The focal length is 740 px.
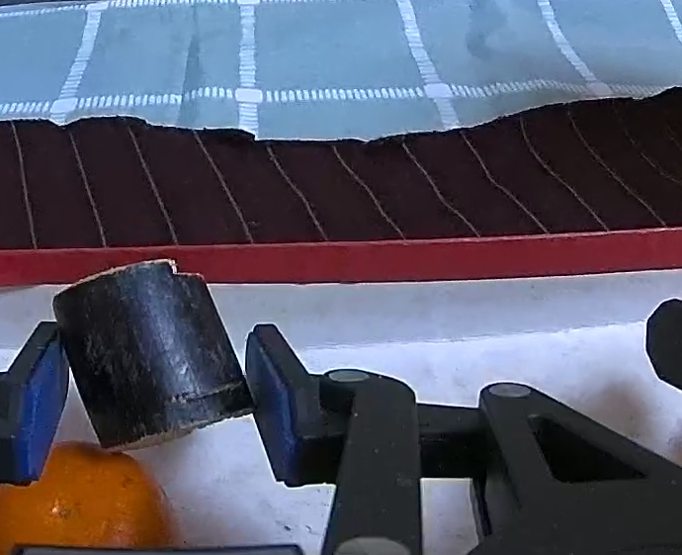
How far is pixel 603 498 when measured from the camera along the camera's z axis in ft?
0.25

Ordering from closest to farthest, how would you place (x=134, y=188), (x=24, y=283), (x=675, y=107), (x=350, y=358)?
(x=24, y=283)
(x=350, y=358)
(x=134, y=188)
(x=675, y=107)

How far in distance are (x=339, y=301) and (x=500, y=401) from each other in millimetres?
113

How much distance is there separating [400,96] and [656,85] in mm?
148

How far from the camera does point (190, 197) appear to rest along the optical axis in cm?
27.2

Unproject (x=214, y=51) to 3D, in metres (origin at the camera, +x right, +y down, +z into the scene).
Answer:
(-0.064, -0.118, 0.373)

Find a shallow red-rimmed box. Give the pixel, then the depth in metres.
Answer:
[322, 260], 0.206 metres

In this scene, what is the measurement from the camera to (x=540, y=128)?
1.017 feet

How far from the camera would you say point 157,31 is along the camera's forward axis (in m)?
0.39

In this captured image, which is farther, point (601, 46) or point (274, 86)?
point (601, 46)

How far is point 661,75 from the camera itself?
376 millimetres

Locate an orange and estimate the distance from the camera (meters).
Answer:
[76,506], 0.139 meters

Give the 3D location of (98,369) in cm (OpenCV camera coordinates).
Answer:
(-4.4, 1.8, 13.2)

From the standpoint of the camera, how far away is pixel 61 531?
5.33 inches

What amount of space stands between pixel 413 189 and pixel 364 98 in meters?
0.08

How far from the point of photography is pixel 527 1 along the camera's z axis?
419mm

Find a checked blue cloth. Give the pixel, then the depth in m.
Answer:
(164, 60), 0.365 m

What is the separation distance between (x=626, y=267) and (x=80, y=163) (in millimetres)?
209

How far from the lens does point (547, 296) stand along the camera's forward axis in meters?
0.22

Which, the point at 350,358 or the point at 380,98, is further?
the point at 380,98
